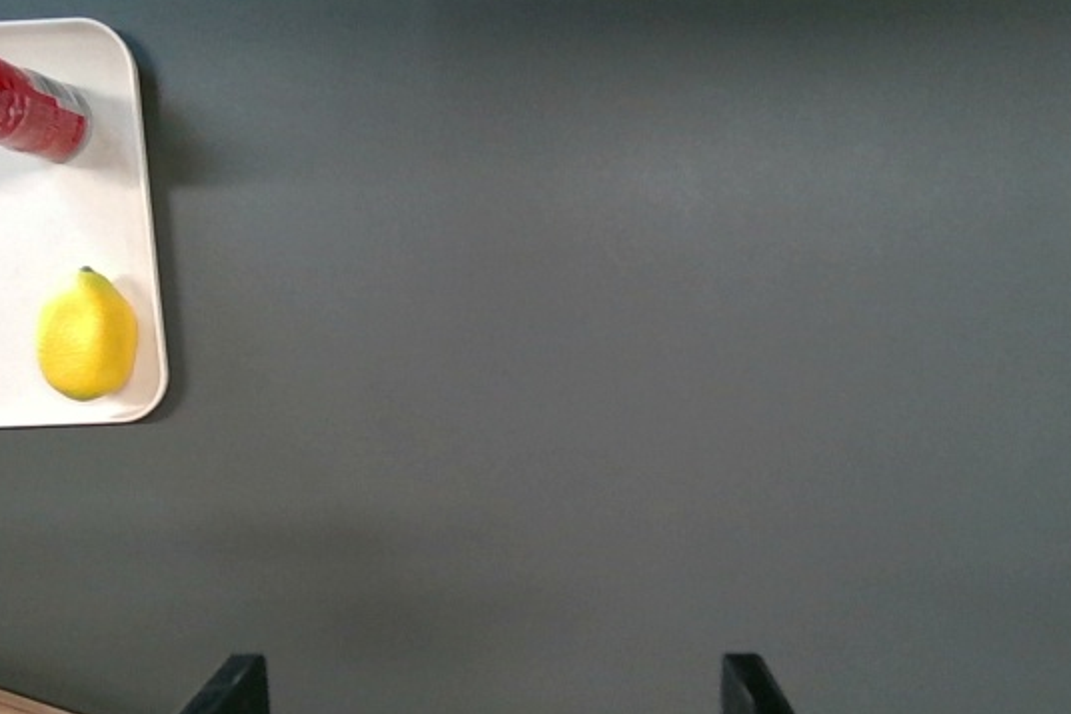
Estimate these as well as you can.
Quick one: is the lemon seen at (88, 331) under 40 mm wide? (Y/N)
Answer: N.
